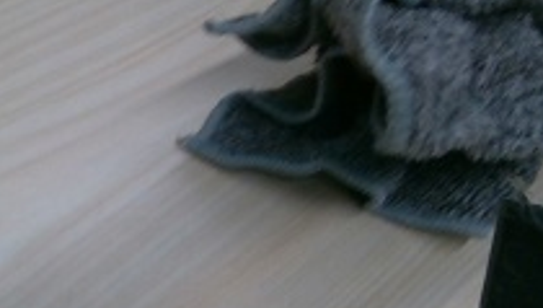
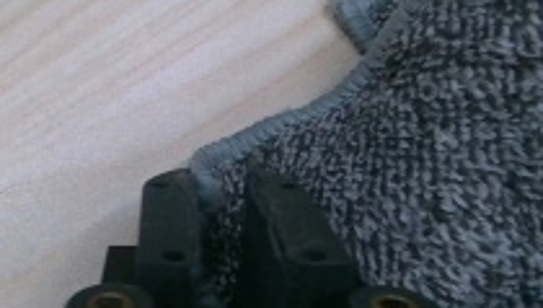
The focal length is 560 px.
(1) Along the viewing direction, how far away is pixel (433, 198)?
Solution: 3.6 inches
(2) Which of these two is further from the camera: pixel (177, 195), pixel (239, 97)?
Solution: pixel (239, 97)
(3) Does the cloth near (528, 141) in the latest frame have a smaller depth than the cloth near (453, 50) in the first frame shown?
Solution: yes
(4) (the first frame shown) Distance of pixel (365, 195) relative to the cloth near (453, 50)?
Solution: 2.2 inches
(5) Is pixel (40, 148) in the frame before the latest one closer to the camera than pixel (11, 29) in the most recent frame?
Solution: no
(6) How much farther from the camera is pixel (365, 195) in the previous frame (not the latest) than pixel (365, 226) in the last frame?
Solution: 4.1 inches
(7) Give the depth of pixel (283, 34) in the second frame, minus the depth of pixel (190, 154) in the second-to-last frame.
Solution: -2.1 inches
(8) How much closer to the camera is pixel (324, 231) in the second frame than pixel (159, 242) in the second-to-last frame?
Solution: 3.4 inches
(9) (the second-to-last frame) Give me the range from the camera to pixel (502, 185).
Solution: 8.0 inches
